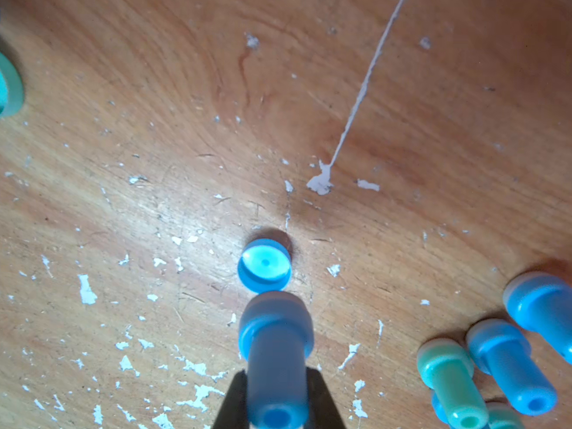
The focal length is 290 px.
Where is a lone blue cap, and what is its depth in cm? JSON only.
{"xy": [265, 267], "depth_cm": 14.2}
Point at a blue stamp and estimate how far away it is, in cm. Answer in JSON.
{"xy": [274, 328], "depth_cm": 9.3}
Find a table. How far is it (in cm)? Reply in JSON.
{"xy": [479, 100], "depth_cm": 11.2}
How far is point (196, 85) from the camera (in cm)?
11.7
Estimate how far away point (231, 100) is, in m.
0.118
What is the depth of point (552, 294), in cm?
12.9
